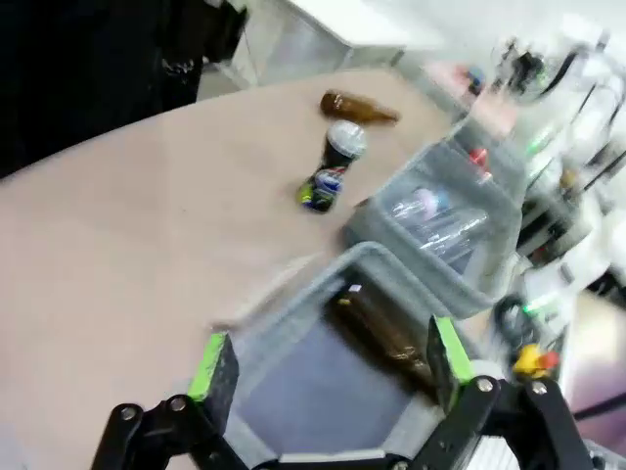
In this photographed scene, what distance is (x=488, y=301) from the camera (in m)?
0.41

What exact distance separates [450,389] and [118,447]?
10.1 cm

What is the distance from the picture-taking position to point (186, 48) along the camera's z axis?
1.03 meters

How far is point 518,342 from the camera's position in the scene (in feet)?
2.42

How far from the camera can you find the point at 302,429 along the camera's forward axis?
329mm

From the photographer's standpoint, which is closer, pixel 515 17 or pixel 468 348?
pixel 468 348

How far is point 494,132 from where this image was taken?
5.385ft

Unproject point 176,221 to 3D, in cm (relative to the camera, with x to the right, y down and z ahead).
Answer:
(-16.6, -2.2, 40.8)

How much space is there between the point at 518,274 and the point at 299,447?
2.848 feet

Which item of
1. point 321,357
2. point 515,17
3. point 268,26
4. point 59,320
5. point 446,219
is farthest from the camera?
point 515,17

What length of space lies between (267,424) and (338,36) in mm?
1148

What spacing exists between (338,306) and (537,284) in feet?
2.35

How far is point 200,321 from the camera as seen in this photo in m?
0.36

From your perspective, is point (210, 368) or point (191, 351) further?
point (191, 351)

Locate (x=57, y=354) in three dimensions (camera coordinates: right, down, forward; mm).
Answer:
(-248, 111, 268)

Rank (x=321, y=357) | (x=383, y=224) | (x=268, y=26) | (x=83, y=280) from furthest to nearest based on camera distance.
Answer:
(x=268, y=26)
(x=383, y=224)
(x=321, y=357)
(x=83, y=280)

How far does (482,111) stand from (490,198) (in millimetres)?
1341

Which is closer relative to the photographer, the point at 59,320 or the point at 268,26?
the point at 59,320

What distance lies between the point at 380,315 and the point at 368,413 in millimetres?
116

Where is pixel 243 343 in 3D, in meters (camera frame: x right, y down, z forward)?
(-0.058, 0.086, 0.283)

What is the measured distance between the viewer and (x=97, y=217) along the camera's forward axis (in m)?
0.36

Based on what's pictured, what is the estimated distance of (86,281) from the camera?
1.051ft

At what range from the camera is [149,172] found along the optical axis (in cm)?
42.8
